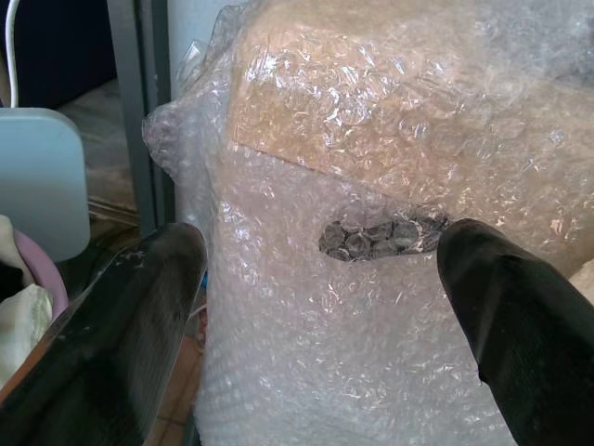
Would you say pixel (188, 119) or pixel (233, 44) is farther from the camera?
Pixel (188, 119)
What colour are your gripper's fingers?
Black
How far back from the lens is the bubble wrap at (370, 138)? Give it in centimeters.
About 13.4 cm
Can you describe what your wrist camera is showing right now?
A large package covered in clear plastic wrapping fills most of the view, with something tan visible beneath the upper part and a small dark patch near the middle. My two gripper fingers reach in from the lower left and the right. At the left edge there is a pale rounded panel, a grey upright post and part of a pinkish-purple rim with light cloth-like material.
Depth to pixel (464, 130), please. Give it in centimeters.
About 12.2 cm
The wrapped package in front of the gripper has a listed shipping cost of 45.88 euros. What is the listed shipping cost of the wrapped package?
45.88 euros
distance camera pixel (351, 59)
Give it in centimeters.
About 12.5 cm
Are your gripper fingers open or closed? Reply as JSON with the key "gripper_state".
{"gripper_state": "open"}
